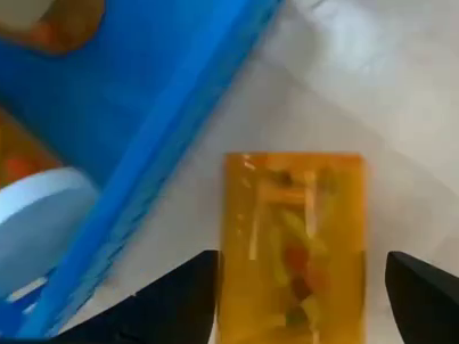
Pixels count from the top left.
With 2.8 in more along my pointing direction, would I still be short of the blue basket at 114,101? (yes/no) No.
What lateral offset separates the blue basket at 114,101 from the gripper's fingertips (inches)? Left 2.5 in.
Identify whether the end effector should move up or down in the wrist image to point at the blue basket at 114,101. Up.
What's the left-right separation from the fingertips to the orange pill bottle at 292,337 (inches)? Left 0.2 in.
